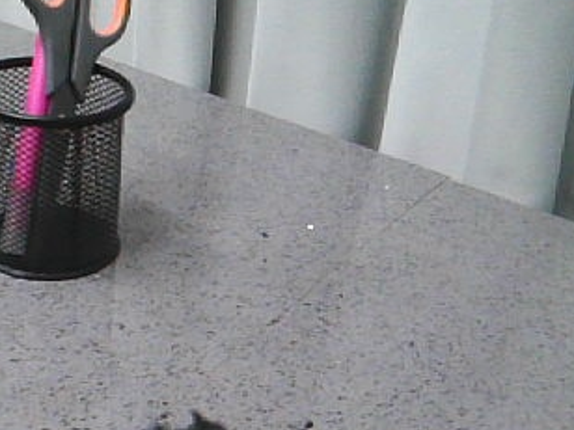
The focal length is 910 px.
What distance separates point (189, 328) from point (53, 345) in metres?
0.071

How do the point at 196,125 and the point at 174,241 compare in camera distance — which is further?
the point at 196,125

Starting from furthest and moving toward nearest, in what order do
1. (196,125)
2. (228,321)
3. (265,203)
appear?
(196,125), (265,203), (228,321)

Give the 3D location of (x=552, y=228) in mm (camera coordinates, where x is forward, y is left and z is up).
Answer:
(622, -172, -9)

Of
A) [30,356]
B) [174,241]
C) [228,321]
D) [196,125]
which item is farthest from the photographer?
[196,125]

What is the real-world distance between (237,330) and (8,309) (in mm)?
119

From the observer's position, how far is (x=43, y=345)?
43.3 centimetres

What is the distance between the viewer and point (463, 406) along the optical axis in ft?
1.459

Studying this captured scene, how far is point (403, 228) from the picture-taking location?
1.950 ft

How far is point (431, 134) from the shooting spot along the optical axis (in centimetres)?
67.8

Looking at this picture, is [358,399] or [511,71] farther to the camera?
[511,71]

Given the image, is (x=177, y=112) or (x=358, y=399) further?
(x=177, y=112)

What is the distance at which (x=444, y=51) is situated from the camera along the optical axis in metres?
0.652

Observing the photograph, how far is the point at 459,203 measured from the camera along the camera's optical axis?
0.636m

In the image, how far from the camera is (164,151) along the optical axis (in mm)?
646

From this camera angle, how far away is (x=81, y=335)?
0.446 m

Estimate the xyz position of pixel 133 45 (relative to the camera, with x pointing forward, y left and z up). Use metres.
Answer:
(0.777, 0.131, 0.145)

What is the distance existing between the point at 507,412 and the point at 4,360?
24.0 cm

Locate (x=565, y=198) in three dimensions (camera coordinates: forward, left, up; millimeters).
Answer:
(686, -198, 11)

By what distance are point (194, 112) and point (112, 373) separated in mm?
328

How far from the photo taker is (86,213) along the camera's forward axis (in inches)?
19.12

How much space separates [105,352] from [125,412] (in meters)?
0.044

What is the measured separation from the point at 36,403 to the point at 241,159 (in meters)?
0.296
